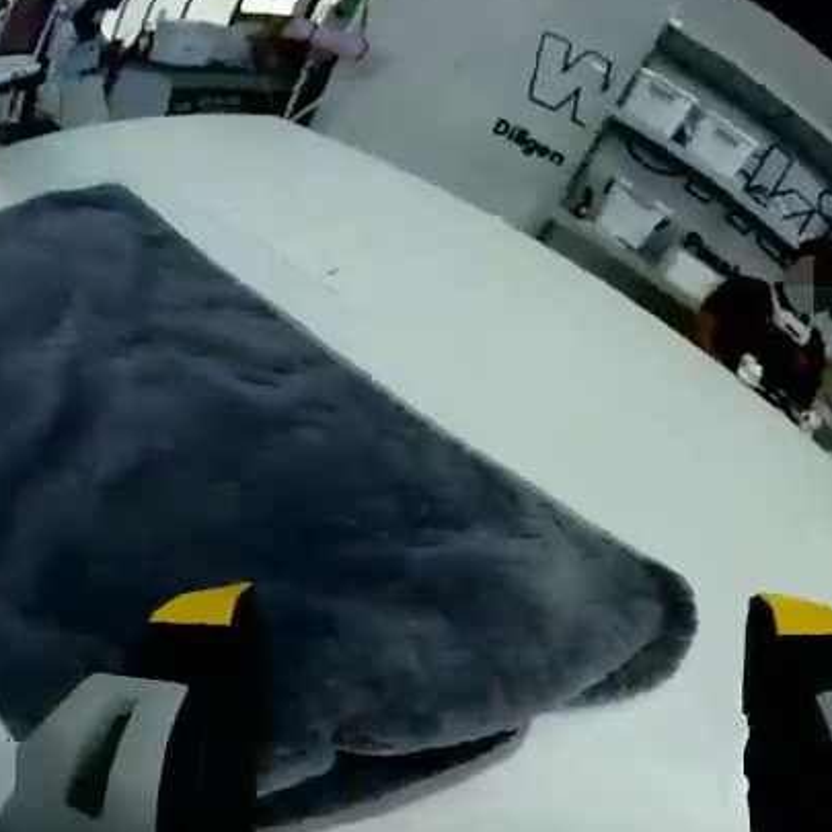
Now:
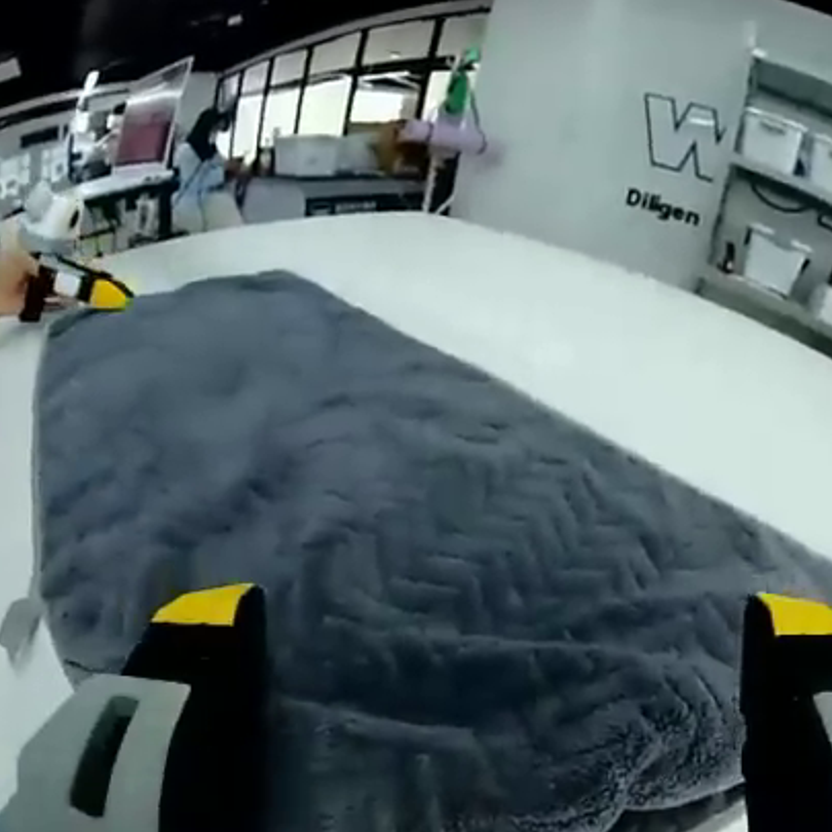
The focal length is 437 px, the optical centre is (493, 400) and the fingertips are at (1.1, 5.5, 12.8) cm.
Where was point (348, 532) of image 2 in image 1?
[137, 474]
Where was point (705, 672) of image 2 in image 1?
[432, 627]
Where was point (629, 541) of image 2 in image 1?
[385, 495]
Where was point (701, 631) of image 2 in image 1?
[436, 588]
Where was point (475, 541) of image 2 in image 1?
[245, 486]
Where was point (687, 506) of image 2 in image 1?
[447, 463]
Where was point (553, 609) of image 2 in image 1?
[308, 560]
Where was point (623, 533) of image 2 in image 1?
[380, 487]
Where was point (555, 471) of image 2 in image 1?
[325, 419]
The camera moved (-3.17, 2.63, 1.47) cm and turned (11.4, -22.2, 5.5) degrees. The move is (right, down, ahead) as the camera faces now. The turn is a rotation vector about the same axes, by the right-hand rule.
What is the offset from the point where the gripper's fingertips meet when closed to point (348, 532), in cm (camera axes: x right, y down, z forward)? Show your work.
Match in image 1: (137, 474)
Lens distortion: too large to triangulate
Estimated depth ≈ 17.6 cm
Right of the camera ≈ -6.3 cm
Down from the camera ≈ 5.7 cm
Offset = (right, down, depth) - fingertips = (-6.3, 5.7, 17.6) - (1.1, 5.5, 12.8) = (-7.4, 0.2, 4.8) cm
Between the fingers? no
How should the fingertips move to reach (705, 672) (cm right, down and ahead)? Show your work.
Match in image 1: (432, 627)
Lens distortion: too large to triangulate
Estimated depth ≈ 14.1 cm
Right of the camera ≈ 8.9 cm
Down from the camera ≈ 11.4 cm
Offset = (right, down, depth) - fingertips = (8.9, 11.4, 14.1) - (1.1, 5.5, 12.8) = (7.8, 5.9, 1.3) cm
Between the fingers? no
